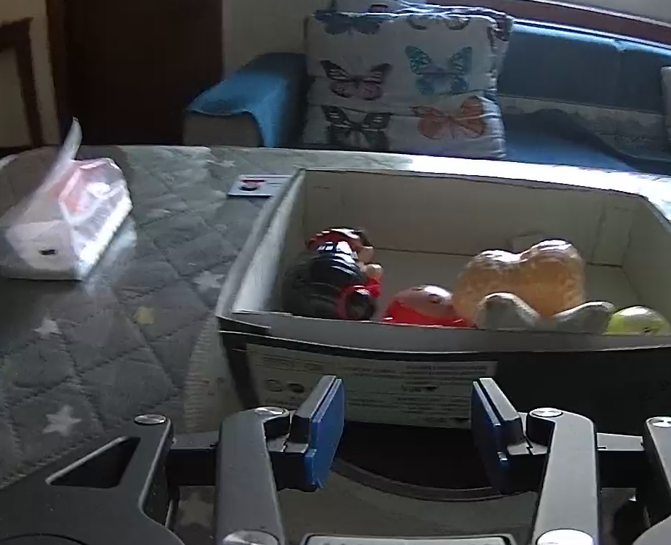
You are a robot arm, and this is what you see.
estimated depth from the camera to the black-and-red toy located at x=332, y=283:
0.32 metres
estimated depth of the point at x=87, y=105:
2.27 metres
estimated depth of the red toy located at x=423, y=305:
0.30 metres
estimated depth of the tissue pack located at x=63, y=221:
0.38 metres
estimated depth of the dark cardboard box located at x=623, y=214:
0.39 metres
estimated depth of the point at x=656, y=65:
1.64 metres
